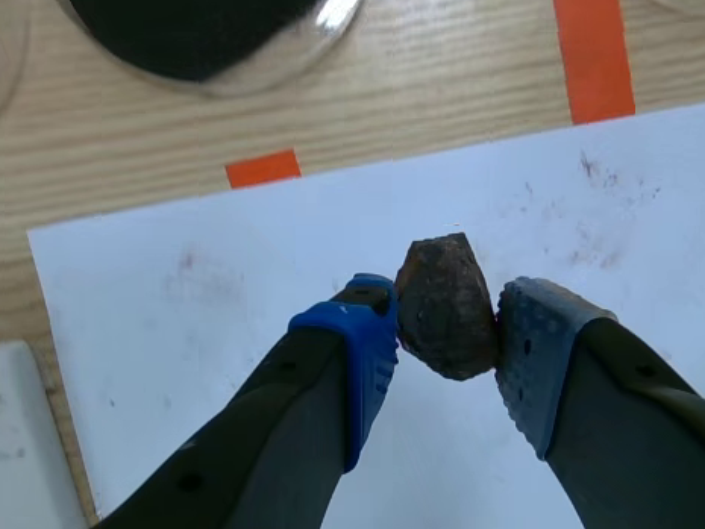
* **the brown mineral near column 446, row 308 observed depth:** 13.4 cm
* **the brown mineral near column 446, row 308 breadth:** 2.2 cm
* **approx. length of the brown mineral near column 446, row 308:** 3.3 cm
